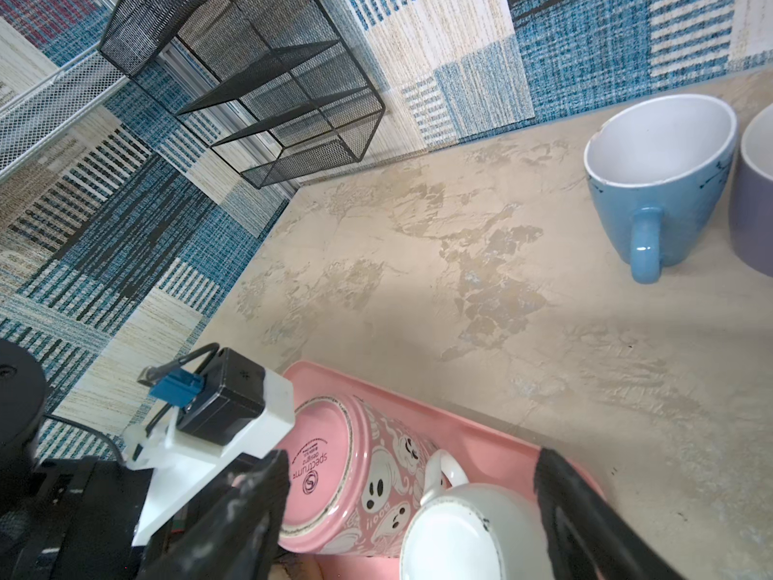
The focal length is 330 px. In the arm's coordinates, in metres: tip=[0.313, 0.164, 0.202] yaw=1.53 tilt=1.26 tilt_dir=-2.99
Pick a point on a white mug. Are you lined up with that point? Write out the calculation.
White mug: at (474, 534)
Spot straight below the gripper: (505, 521)
Error right in the picture: about -0.014 m
Error up in the picture: about -0.005 m
Picture right, in the arm's axes = (cos(yaw), sin(yaw)) = (cos(1.53), sin(1.53)) = (0.041, 0.999)
Picture up, in the arm's axes = (-sin(yaw), cos(yaw)) = (-0.999, 0.041)
Move = error right * picture right + error up * picture up = -0.014 * (0.041, 0.999) + (-0.005) * (-0.999, 0.041) = (0.004, -0.014) m
Target = tip + move = (0.313, 0.164) + (0.004, -0.014) = (0.317, 0.150) m
Distance to move = sqrt(0.004^2 + (-0.014)^2) = 0.015 m
Lined up (within 0.02 m)? 0.015 < 0.02, so yes
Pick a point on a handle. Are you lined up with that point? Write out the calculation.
Handle: at (648, 216)
Spot straight below the gripper: (505, 521)
Error right in the picture: about 0.121 m
Error up in the picture: about 0.143 m
Picture right, in the arm's axes = (cos(yaw), sin(yaw)) = (cos(1.53), sin(1.53)) = (0.041, 0.999)
Picture up, in the arm's axes = (-sin(yaw), cos(yaw)) = (-0.999, 0.041)
Move = error right * picture right + error up * picture up = 0.121 * (0.041, 0.999) + 0.143 * (-0.999, 0.041) = (-0.138, 0.127) m
Target = tip + move = (0.313, 0.164) + (-0.138, 0.127) = (0.175, 0.291) m
Distance to move = sqrt((-0.138)^2 + 0.127^2) = 0.188 m
Lined up (within 0.02 m)? 0.188 >= 0.02, so no
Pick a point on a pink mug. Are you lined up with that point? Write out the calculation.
Pink mug: at (358, 457)
Spot straight below the gripper: (505, 521)
Error right in the picture: about -0.075 m
Error up in the picture: about 0.033 m
Picture right, in the arm's axes = (cos(yaw), sin(yaw)) = (cos(1.53), sin(1.53)) = (0.041, 0.999)
Picture up, in the arm's axes = (-sin(yaw), cos(yaw)) = (-0.999, 0.041)
Move = error right * picture right + error up * picture up = -0.075 * (0.041, 0.999) + 0.033 * (-0.999, 0.041) = (-0.036, -0.074) m
Target = tip + move = (0.313, 0.164) + (-0.036, -0.074) = (0.277, 0.090) m
Distance to move = sqrt((-0.036)^2 + (-0.074)^2) = 0.082 m
Lined up (within 0.02 m)? 0.082 >= 0.02, so no
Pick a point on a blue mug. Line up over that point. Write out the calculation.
Blue mug: at (657, 155)
Spot straight below the gripper: (505, 521)
Error right in the picture: about 0.158 m
Error up in the picture: about 0.212 m
Picture right, in the arm's axes = (cos(yaw), sin(yaw)) = (cos(1.53), sin(1.53)) = (0.041, 0.999)
Picture up, in the arm's axes = (-sin(yaw), cos(yaw)) = (-0.999, 0.041)
Move = error right * picture right + error up * picture up = 0.158 * (0.041, 0.999) + 0.212 * (-0.999, 0.041) = (-0.205, 0.167) m
Target = tip + move = (0.313, 0.164) + (-0.205, 0.167) = (0.108, 0.331) m
Distance to move = sqrt((-0.205)^2 + 0.167^2) = 0.264 m
Lined up already (within 0.02 m)? 0.264 >= 0.02, so no
